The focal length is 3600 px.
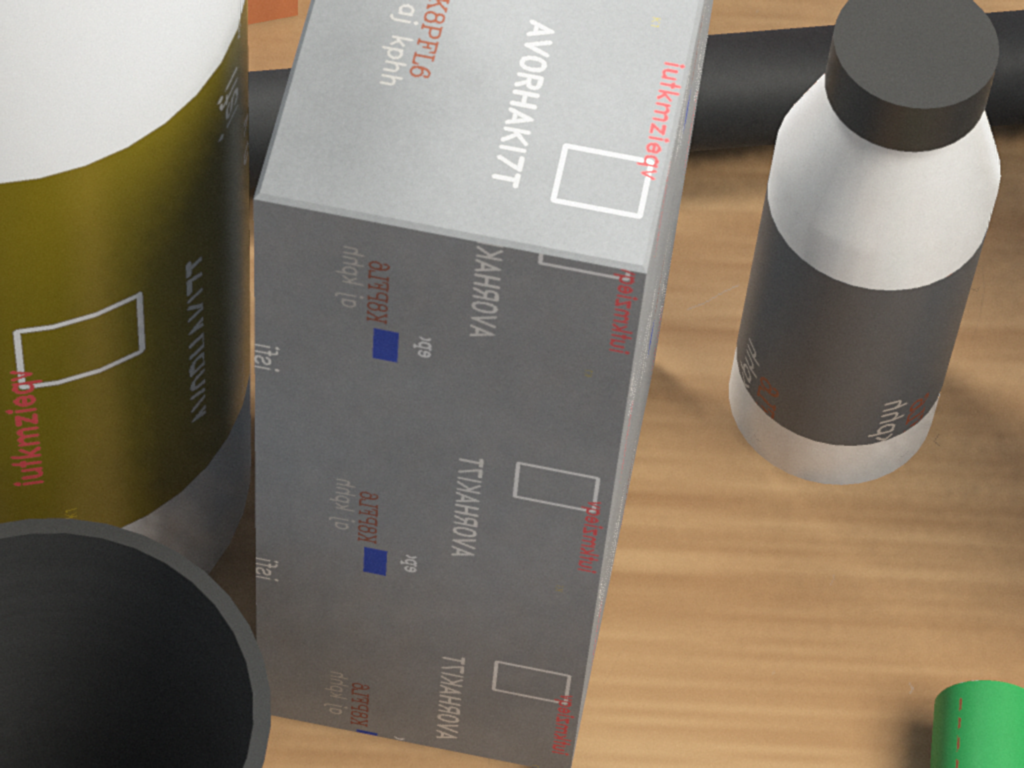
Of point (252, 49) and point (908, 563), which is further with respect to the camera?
point (252, 49)

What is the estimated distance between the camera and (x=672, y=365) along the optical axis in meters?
0.749

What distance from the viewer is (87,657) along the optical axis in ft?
2.154

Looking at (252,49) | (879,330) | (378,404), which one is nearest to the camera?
(378,404)

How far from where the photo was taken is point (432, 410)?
0.597 metres

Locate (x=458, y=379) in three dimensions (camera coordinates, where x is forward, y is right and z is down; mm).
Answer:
(588, -9, -1)

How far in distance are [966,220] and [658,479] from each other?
9.8 cm

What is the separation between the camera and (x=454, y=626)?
0.655 metres

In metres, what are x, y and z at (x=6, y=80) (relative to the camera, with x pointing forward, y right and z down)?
(0.553, -0.078, -0.047)

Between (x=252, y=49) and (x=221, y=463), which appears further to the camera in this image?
(x=252, y=49)

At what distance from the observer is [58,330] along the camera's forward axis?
2.008 ft

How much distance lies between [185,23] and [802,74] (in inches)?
8.85

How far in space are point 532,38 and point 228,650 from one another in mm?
125

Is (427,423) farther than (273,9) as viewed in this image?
No

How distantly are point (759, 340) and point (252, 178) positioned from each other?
0.382 ft

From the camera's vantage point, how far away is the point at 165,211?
0.602 metres

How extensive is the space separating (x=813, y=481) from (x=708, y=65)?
93 mm

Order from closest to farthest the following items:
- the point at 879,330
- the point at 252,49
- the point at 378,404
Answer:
the point at 378,404 → the point at 879,330 → the point at 252,49

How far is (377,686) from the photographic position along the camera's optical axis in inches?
26.77

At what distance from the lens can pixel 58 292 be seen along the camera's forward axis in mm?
603

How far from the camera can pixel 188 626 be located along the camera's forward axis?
636mm

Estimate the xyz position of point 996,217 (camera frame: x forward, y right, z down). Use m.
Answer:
(0.775, 0.104, -0.036)

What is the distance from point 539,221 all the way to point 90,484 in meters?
0.136
